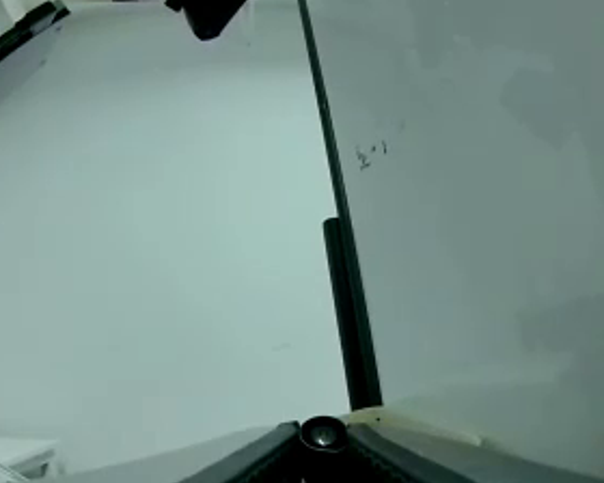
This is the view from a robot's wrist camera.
For pixel <540, 154> versus pixel <98, 197>, closer to the camera is pixel <540, 154>.
Seen from the camera, pixel <296, 233> lies at a depth of 171 centimeters.
From the viewpoint of this photo, pixel <529, 242> is 11 centimeters away.
The camera is separated from pixel <596, 425> by 8 centimeters.
From where the picture was taken, pixel <108, 192> is about 161 centimeters away.
